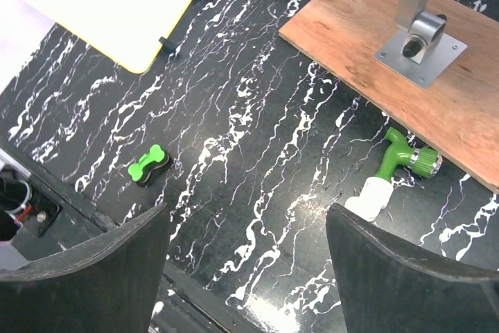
Looking down the gripper's axis, the fingertips are behind the board located at (x=477, y=114) by 0.251 m.
With the gripper as reference, the board located at (x=477, y=114) sits to the right.
